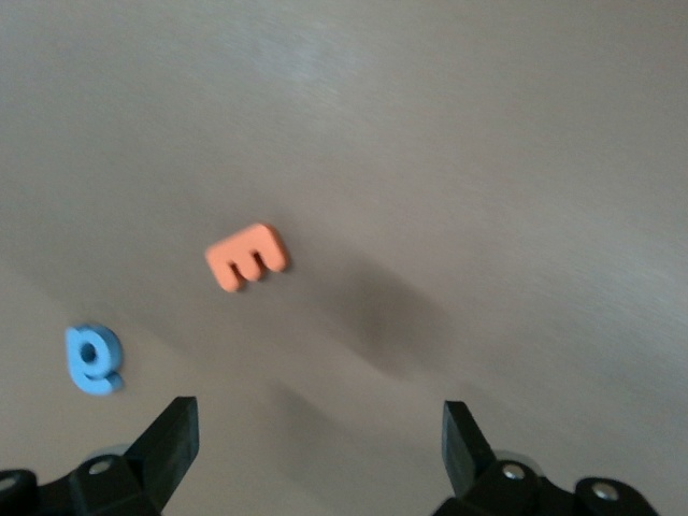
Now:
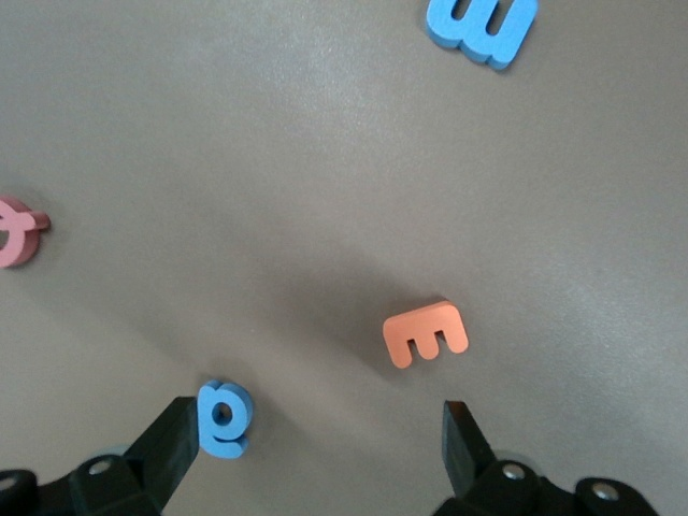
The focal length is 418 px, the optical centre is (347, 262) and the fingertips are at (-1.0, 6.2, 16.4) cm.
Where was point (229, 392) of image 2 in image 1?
[92, 333]
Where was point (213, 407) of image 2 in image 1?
[80, 348]
